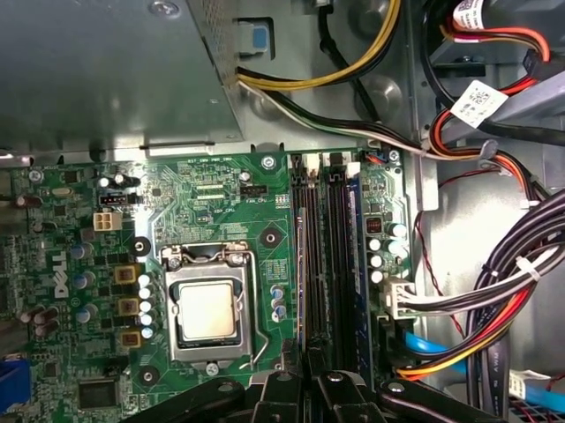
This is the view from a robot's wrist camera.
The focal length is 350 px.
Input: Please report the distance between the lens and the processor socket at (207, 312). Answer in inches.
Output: 7.7 in
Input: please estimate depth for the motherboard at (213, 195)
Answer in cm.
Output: 20.1 cm
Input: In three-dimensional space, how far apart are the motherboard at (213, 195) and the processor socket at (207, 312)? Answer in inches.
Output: 2.6 in
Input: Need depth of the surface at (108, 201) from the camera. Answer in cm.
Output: 19.8 cm
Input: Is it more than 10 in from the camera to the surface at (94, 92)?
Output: no
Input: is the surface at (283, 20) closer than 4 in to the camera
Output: no
